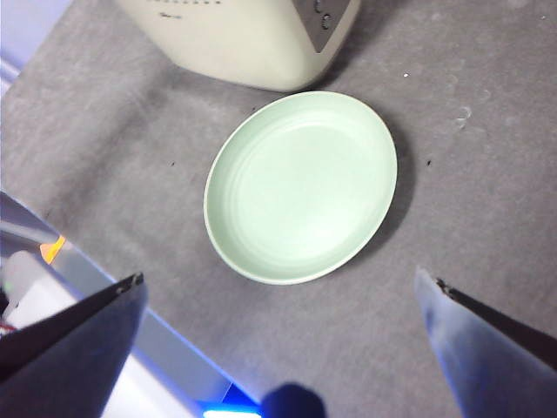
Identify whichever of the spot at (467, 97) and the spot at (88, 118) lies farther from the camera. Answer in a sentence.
The spot at (88, 118) is more distant.
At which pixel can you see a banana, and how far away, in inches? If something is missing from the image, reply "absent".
absent
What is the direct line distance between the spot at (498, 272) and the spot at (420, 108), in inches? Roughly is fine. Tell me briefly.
Estimated: 6 in.
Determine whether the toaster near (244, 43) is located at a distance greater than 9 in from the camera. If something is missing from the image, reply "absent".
yep
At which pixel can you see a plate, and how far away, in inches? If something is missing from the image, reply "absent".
(299, 188), 15 in
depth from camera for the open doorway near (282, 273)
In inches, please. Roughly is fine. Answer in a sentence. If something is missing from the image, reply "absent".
absent
